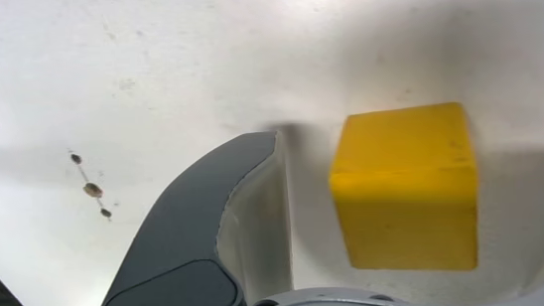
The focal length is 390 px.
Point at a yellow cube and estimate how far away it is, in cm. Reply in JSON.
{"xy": [404, 180], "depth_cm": 10.9}
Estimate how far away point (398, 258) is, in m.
0.123
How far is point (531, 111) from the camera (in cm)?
12.7
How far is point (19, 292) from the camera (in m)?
0.318
